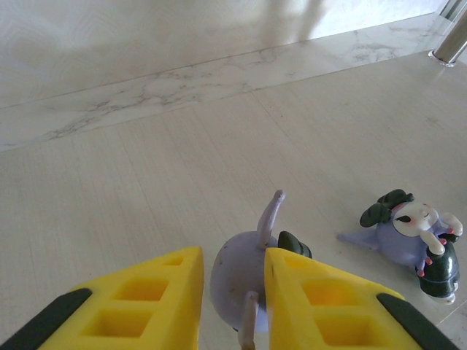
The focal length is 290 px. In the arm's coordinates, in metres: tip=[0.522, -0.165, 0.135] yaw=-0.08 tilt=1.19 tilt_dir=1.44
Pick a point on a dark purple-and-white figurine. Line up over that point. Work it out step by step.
Dark purple-and-white figurine: pixel (416, 237)
Where the gripper would land: (233, 269)
Offset right in the picture: about 0.094 m
Offset up in the picture: about 0.029 m
Picture right, in the arm's axes = (cos(yaw), sin(yaw)) = (cos(-0.08), sin(-0.08)) = (0.997, -0.080)
Picture up, in the arm's axes = (-sin(yaw), cos(yaw)) = (0.080, 0.997)
Move = offset right * picture right + offset up * picture up = 0.094 * (0.997, -0.080) + 0.029 * (0.080, 0.997) = (0.096, 0.021) m
Target = tip + move = (0.522, -0.165) + (0.096, 0.021) = (0.618, -0.144) m
Distance to move = sqrt(0.096^2 + 0.021^2) = 0.098 m
Already lined up (within 0.02 m)? 0.098 >= 0.02, so no
